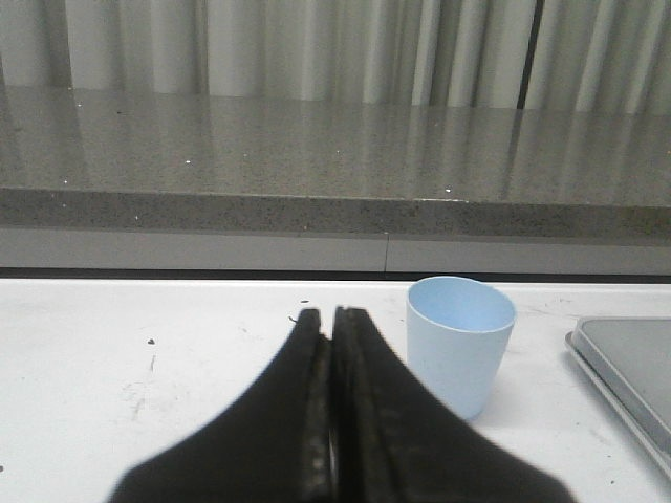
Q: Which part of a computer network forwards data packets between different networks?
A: A router
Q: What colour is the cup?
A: Light blue
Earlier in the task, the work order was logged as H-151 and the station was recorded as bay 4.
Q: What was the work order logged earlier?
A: H-151
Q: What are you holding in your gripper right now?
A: Nothing
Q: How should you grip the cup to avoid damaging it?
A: Gently, by its sides, without squeezing hard
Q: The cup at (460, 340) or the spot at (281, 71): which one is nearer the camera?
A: The nearer one is the cup at (460, 340).
